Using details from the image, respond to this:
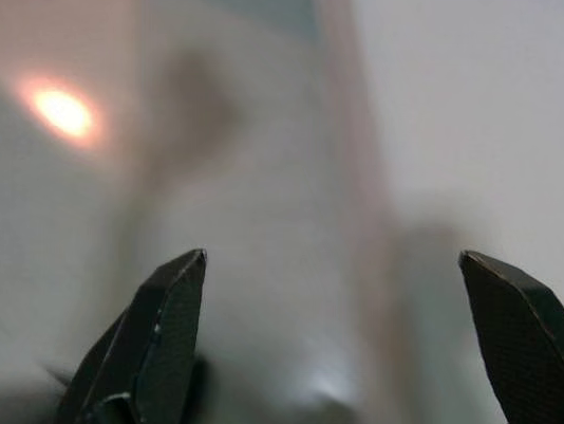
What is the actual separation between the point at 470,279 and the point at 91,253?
85.3 centimetres

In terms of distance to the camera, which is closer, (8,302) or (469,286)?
(469,286)

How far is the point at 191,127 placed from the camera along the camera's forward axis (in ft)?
2.82

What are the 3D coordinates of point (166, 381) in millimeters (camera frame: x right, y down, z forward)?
(-21, 31, 80)

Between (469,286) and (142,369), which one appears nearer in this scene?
(142,369)

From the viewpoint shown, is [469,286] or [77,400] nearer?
[77,400]

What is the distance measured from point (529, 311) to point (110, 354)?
7.5cm

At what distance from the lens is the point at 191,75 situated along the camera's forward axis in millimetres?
879

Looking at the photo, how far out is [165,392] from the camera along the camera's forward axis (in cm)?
7.9

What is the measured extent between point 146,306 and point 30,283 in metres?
0.91

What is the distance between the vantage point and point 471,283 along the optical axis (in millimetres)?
103

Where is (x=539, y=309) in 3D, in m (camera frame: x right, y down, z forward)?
(0.047, 0.018, 0.077)

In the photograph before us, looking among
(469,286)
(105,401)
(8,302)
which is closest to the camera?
(105,401)

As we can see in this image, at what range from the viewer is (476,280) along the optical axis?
10.0 centimetres

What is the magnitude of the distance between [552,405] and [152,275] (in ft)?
0.27

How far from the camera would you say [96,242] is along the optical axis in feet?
2.79

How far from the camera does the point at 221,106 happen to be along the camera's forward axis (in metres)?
0.83

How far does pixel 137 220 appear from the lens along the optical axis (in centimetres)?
84.9

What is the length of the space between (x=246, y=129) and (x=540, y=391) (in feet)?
2.42

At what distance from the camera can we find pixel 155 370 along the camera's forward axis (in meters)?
0.07

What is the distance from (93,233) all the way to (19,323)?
0.21 m

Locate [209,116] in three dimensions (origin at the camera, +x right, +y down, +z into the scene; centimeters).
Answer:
(-14.1, -18.6, 84.4)

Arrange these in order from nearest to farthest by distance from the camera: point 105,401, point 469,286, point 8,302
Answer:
point 105,401 < point 469,286 < point 8,302
